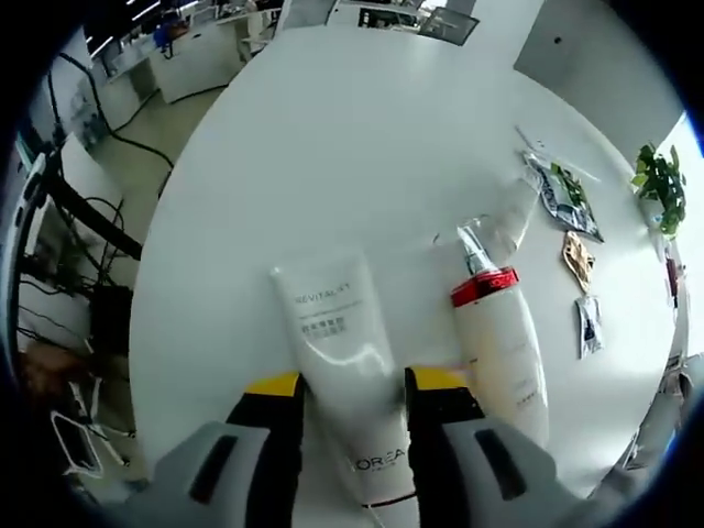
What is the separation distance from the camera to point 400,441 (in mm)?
88

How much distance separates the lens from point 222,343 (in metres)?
0.125

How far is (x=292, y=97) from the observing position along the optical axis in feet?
0.723

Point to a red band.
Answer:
(485,287)

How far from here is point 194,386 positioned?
0.365 feet

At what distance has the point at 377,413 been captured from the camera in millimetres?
95

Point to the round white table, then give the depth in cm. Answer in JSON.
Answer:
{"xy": [330, 143], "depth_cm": 18.9}

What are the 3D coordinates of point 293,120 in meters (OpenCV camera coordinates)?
(-0.066, -0.149, 0.201)

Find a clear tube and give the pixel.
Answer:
(512, 208)

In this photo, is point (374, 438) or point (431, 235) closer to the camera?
point (374, 438)

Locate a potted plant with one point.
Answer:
(660, 182)

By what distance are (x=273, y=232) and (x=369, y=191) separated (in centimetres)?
7.7

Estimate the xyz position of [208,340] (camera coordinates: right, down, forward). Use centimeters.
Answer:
(-9.7, 5.0, 12.4)

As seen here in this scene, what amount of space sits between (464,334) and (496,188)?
15.3 cm

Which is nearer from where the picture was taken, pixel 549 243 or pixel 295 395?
pixel 295 395

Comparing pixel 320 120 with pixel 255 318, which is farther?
pixel 320 120

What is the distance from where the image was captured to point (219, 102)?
22.0 centimetres

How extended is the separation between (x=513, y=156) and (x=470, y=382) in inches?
10.15

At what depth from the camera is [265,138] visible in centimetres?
19.0

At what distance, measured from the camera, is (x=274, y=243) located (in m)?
0.151

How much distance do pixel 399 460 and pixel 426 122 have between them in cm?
29.2
